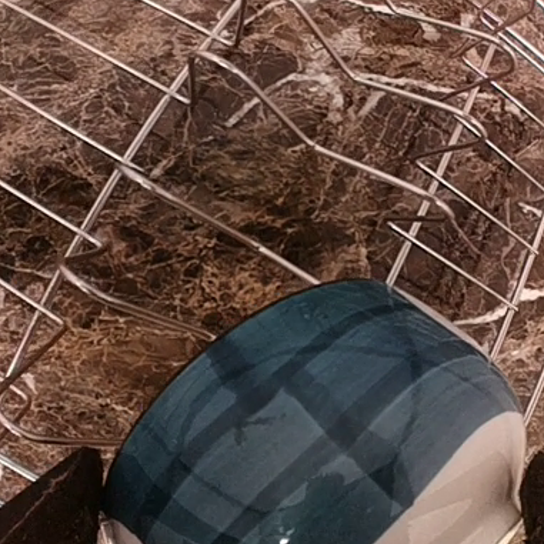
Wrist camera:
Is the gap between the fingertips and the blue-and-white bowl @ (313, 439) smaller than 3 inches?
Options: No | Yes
Yes

